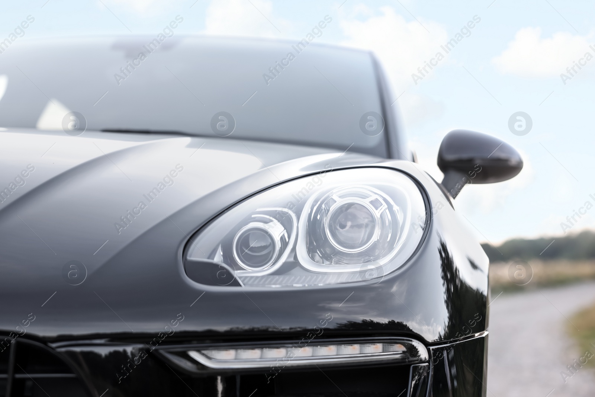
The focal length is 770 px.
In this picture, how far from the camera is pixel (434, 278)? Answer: 1.54 m
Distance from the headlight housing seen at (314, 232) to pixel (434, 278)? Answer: 0.26 m
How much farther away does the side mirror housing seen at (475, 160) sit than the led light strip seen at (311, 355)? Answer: 0.72 m
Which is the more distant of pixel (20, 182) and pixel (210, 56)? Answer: Pixel (210, 56)
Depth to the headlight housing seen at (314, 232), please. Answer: 1.59 m
